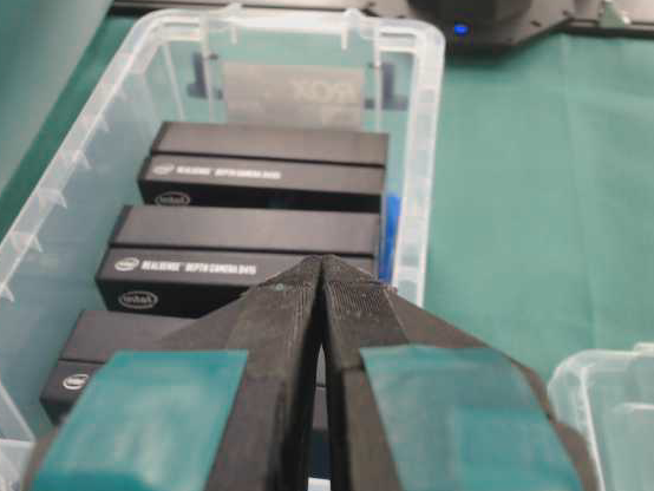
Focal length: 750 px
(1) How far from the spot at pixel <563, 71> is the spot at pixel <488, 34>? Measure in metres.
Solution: Around 0.075 m, point to point.
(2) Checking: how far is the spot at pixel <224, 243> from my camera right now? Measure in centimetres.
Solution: 38.2 cm or so.
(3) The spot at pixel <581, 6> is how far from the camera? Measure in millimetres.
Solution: The camera is 734 mm from the spot at pixel <581, 6>.
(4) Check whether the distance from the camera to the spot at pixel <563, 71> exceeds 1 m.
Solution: no
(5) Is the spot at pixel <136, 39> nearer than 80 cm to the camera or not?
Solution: yes
